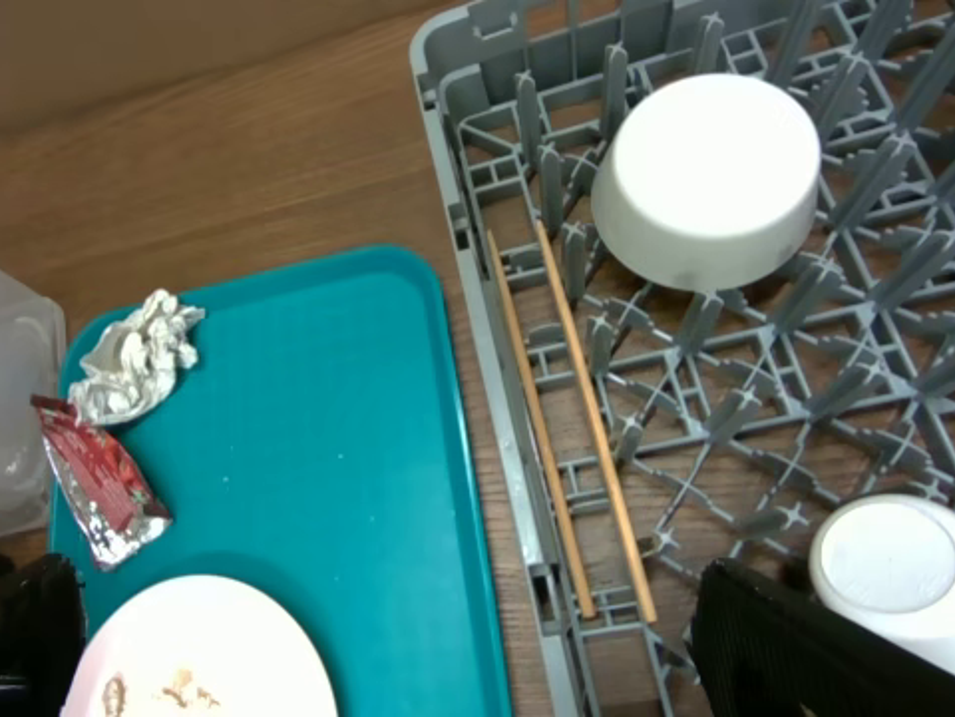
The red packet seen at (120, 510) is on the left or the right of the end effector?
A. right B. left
B.
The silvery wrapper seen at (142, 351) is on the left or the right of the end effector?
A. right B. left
B.
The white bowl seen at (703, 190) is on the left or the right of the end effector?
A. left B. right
B.
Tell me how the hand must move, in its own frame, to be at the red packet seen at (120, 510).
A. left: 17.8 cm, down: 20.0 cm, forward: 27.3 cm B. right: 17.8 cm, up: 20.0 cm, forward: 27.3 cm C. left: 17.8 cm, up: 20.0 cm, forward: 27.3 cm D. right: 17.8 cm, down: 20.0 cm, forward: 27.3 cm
A.
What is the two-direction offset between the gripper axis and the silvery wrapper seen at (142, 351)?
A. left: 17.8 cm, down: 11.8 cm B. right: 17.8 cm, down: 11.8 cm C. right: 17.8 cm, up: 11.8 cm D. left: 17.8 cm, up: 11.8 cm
A.
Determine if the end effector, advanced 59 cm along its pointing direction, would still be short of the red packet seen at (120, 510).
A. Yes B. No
B.
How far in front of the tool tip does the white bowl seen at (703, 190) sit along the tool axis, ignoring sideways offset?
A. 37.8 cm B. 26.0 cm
B.
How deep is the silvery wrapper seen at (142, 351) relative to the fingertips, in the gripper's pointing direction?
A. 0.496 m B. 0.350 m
B.
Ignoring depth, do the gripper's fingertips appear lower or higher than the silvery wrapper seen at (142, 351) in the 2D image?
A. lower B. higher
A.
